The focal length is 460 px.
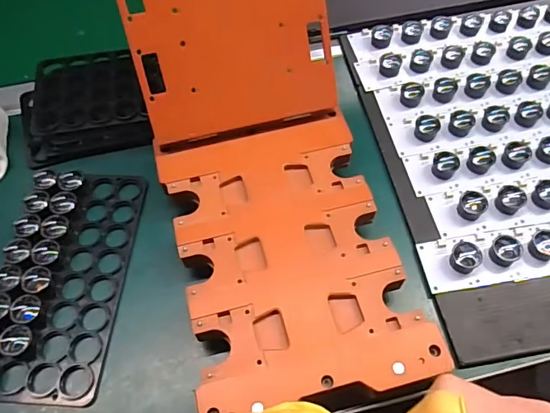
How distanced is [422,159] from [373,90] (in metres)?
0.10

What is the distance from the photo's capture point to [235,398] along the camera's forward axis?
29.6cm

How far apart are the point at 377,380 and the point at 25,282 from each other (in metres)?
0.27

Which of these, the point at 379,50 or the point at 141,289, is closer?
the point at 141,289

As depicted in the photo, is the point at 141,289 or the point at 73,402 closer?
the point at 73,402

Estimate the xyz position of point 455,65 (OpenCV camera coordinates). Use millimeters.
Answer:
(188, -146, 481)

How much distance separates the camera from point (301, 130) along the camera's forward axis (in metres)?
0.41

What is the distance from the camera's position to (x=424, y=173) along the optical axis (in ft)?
1.37

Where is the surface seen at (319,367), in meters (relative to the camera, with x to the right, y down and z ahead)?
(0.030, 0.108, 0.306)

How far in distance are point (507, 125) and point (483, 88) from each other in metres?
0.05

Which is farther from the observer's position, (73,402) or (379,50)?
(379,50)

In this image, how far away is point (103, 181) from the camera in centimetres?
42.5

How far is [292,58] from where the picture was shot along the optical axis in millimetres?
390

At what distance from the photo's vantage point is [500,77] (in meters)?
0.46

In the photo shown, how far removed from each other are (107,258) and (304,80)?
22.5 centimetres

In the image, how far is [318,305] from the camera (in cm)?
32.9

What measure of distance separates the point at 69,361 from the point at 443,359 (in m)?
0.27

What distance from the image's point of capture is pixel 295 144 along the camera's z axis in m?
0.41

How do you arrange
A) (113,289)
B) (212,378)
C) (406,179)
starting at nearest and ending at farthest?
(212,378)
(113,289)
(406,179)

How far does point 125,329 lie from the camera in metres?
0.36

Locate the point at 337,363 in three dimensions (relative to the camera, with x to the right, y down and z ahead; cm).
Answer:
(4.2, 10.5, 30.7)

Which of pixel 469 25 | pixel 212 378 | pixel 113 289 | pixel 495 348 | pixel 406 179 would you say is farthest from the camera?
pixel 469 25

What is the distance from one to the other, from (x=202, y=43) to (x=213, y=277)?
18.7cm
